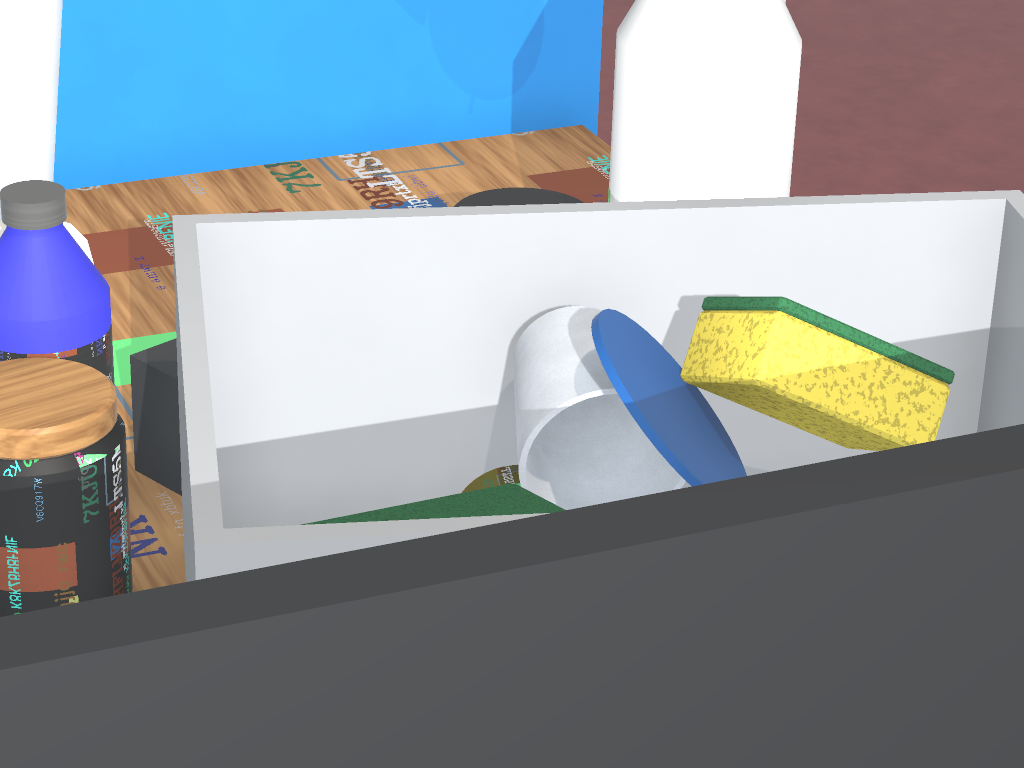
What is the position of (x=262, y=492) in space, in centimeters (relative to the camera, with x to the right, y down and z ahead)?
(-11.9, 5.2, 117.4)

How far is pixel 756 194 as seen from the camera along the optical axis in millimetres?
1166

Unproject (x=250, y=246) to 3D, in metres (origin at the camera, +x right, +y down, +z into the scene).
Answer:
(-0.118, -0.062, 1.118)

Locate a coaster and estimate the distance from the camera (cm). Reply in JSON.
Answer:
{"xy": [664, 401], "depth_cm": 104.1}

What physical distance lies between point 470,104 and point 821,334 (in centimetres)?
68.4

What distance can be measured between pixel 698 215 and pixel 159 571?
0.996 ft

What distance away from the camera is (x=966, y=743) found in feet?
2.03

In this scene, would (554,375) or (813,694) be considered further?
(554,375)

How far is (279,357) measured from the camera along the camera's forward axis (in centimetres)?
114.4

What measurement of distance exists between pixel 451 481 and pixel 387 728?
0.64 metres

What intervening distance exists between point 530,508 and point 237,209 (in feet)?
2.02

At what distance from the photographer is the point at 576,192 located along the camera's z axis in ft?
5.30

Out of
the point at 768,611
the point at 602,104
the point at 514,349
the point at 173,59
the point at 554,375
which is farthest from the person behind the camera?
the point at 602,104

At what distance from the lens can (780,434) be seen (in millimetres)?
1202

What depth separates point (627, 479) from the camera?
111.3 cm

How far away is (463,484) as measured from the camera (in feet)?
3.90

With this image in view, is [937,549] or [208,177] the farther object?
[208,177]

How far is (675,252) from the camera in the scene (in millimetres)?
1151
